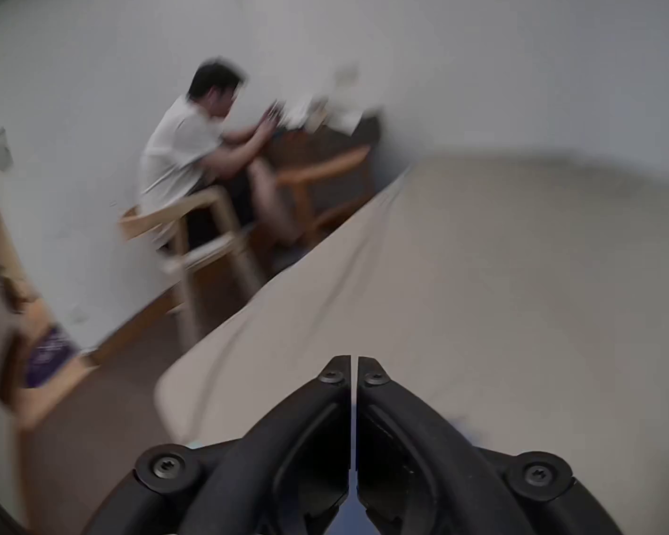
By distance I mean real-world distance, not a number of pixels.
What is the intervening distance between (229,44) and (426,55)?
1.389m

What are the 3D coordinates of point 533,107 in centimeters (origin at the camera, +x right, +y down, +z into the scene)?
(89.2, -70.6, 83.4)

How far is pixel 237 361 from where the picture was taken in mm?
486

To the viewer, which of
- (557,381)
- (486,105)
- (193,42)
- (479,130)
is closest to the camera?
(557,381)

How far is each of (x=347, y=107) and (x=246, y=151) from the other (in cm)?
74.8

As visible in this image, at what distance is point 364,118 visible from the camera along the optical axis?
1205 mm

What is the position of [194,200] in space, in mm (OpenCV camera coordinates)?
(-530, -238, 901)

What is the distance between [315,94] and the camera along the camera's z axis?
149.6 cm

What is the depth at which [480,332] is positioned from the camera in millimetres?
405

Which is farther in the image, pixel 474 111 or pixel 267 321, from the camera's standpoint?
pixel 474 111

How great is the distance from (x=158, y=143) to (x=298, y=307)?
35.66 inches

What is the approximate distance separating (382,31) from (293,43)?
0.666m

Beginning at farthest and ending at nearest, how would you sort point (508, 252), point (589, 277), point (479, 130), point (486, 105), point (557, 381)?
point (479, 130) → point (486, 105) → point (508, 252) → point (589, 277) → point (557, 381)

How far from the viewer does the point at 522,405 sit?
0.926ft

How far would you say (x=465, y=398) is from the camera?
32.5 cm

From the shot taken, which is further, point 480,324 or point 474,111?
point 474,111

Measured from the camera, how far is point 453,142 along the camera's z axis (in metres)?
1.188

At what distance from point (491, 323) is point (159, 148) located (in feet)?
4.002

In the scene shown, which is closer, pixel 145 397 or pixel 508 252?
pixel 508 252

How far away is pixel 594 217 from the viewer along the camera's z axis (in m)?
0.527

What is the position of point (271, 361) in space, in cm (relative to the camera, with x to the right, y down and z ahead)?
(-11.7, 17.4, 47.1)

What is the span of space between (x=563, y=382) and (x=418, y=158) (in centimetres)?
135.4

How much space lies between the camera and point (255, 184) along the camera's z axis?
109.6cm
